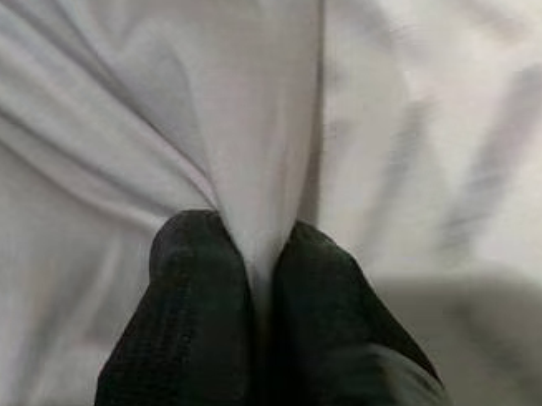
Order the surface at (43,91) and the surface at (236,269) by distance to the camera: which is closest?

The surface at (236,269) is nearer.

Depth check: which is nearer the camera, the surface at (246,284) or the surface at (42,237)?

The surface at (246,284).

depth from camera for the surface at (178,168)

The depth is 9.9 centimetres.

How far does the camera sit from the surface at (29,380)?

It's roughly 9.6 centimetres from the lens.

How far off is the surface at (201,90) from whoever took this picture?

Its depth is about 9.5 centimetres.

